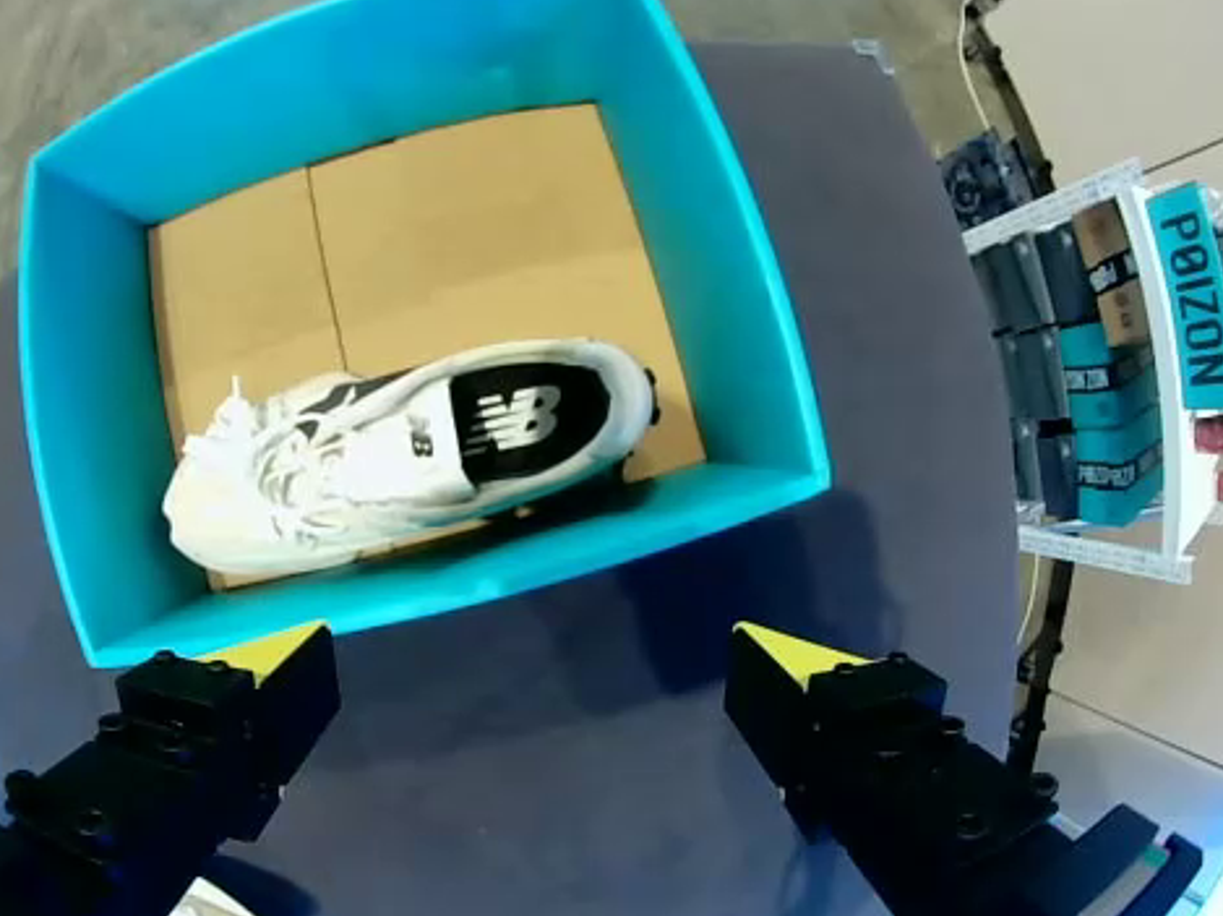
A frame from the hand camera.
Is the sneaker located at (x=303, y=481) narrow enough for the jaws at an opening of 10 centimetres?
yes
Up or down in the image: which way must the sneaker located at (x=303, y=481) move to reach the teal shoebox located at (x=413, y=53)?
up
